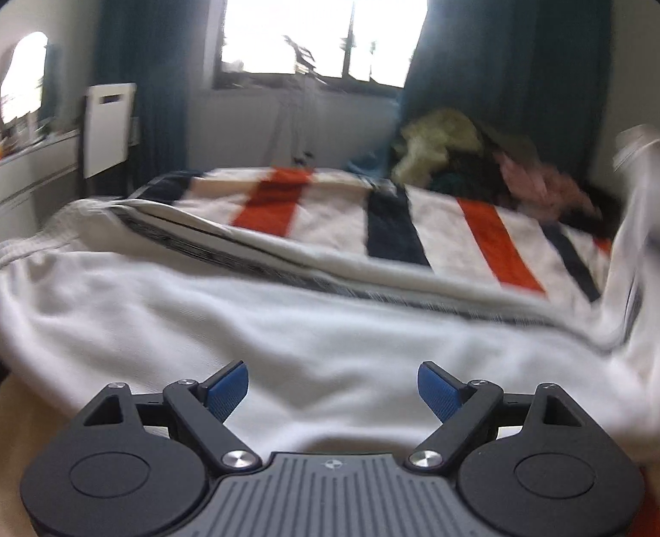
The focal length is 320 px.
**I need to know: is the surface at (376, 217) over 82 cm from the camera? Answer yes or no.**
No

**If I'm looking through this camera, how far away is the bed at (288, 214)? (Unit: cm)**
52.5 cm or so.

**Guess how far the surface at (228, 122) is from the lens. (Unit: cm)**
About 162.9 cm from the camera.

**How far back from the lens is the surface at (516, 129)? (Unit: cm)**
Maybe 152.8 cm.

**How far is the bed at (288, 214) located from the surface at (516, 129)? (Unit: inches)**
~66.8 in

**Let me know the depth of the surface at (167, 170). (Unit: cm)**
That's 164.5 cm.

